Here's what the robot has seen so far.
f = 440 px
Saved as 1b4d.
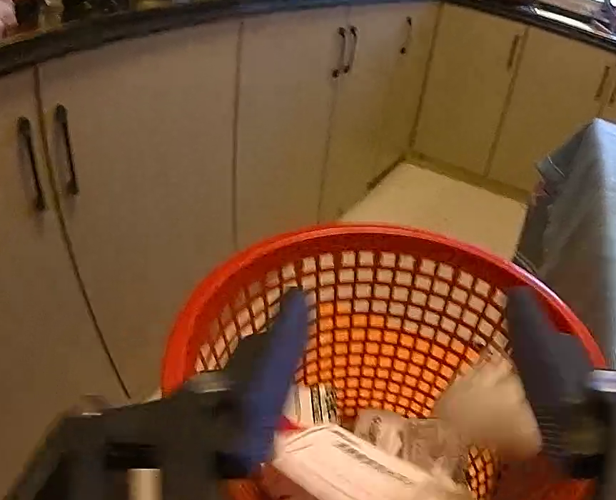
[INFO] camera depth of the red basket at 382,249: 272 millimetres
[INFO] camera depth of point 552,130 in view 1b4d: 1481 millimetres
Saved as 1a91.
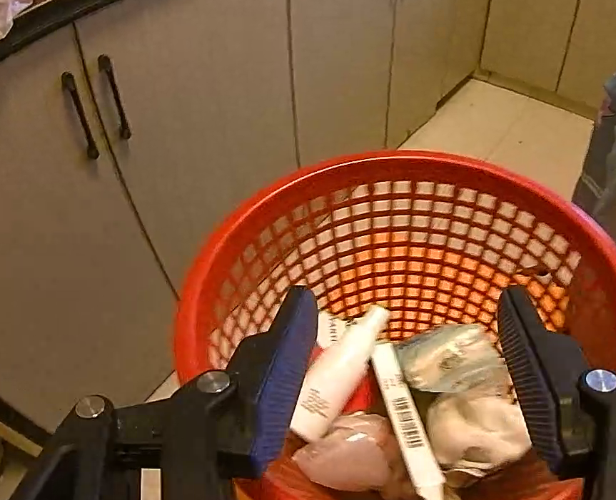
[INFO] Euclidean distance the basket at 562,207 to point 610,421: 173 millimetres
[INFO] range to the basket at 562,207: 202 millimetres
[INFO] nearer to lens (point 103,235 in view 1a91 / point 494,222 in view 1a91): point 494,222 in view 1a91
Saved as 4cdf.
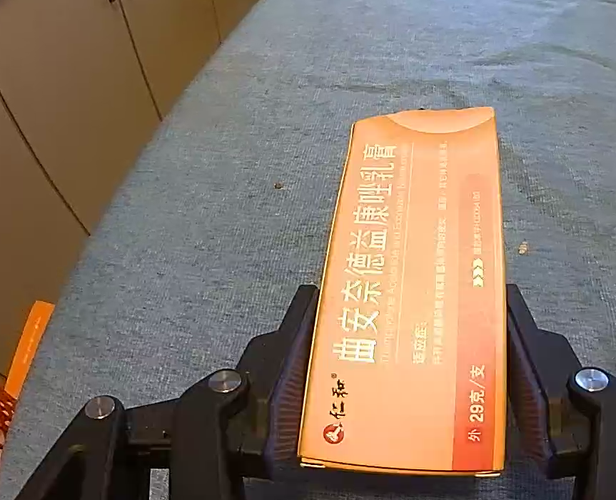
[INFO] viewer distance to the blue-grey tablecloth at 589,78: 204 millimetres
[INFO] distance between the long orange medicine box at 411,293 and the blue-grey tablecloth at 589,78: 201 millimetres
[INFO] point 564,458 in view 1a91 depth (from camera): 61 millimetres
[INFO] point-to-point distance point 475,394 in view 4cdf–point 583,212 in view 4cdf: 110 millimetres
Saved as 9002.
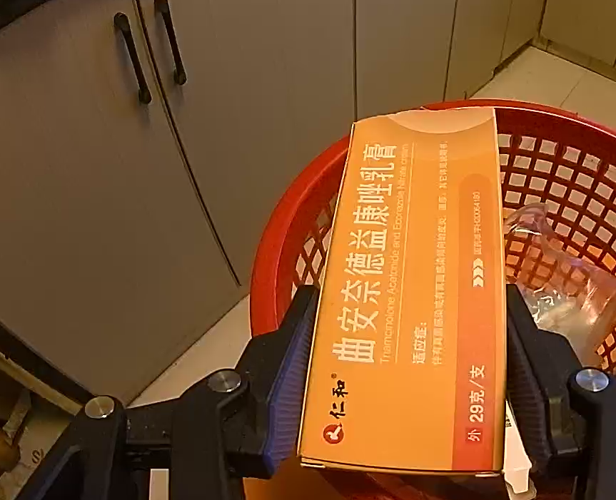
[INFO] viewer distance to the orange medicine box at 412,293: 107 millimetres
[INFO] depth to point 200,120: 623 millimetres
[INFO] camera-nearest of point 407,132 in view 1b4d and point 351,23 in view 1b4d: point 351,23 in view 1b4d
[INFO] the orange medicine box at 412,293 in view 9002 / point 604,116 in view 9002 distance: 1583 millimetres
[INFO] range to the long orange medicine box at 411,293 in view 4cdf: 106 millimetres
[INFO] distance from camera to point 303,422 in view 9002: 98 millimetres
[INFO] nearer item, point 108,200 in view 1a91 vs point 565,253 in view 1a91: point 565,253 in view 1a91
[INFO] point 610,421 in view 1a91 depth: 59 millimetres
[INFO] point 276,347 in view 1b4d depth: 100 millimetres
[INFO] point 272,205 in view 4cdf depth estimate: 180 millimetres
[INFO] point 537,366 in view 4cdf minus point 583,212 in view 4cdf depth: -74 millimetres
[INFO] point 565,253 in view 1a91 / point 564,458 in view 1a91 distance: 176 millimetres
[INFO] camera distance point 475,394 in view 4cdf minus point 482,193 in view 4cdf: -22 millimetres
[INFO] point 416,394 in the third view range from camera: 94 millimetres
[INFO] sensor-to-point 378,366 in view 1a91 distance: 264 millimetres
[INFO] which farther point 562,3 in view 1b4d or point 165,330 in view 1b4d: point 562,3 in view 1b4d
